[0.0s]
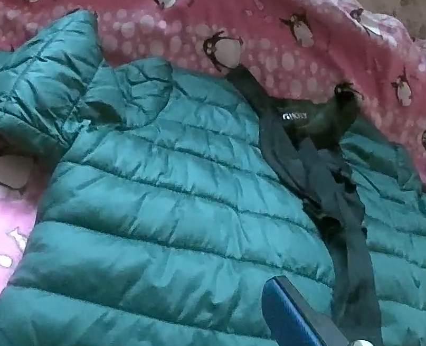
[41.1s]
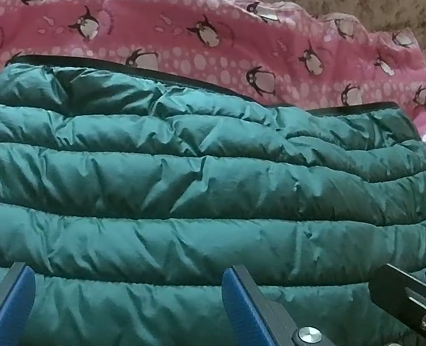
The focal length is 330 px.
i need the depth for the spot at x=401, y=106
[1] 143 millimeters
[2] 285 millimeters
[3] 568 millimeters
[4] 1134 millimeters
3
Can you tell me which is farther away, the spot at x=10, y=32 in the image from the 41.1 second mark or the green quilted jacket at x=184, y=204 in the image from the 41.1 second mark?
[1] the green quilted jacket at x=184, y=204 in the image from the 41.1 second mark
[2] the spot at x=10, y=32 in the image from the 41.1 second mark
2
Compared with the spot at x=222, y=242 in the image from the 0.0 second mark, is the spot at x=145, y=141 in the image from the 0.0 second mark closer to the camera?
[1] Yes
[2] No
2
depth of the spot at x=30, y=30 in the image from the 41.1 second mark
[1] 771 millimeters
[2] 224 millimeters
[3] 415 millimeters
3
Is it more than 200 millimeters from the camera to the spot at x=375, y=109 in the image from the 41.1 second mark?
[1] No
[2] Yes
2
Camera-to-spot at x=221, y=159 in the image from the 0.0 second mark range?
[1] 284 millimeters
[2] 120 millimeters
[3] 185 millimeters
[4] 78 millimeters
1
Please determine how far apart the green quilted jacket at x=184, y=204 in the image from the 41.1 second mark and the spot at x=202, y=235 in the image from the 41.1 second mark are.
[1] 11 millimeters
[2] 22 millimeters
2
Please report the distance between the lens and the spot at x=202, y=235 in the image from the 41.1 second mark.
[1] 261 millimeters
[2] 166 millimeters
2
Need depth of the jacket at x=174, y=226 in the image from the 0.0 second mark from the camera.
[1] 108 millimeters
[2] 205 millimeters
2
